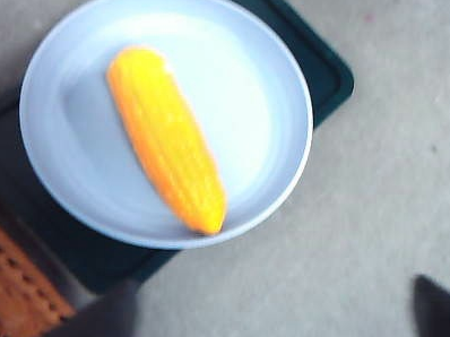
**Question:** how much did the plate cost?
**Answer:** Can't tell the plate's price from a photo.

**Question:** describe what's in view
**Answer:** A yellow-orange corn cob lies on a round pale blue-white plate, which sits over a dark green flat item on a grey surface, with a brown-orange object at the lower left and blurry dark shapes at the bottom edge.

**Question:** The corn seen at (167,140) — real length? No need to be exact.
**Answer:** Roughly 148 millimetres

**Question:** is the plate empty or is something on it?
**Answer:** something on it

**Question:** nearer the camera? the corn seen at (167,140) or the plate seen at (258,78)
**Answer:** The corn

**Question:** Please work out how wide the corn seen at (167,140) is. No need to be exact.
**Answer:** Roughly 48 millimetres

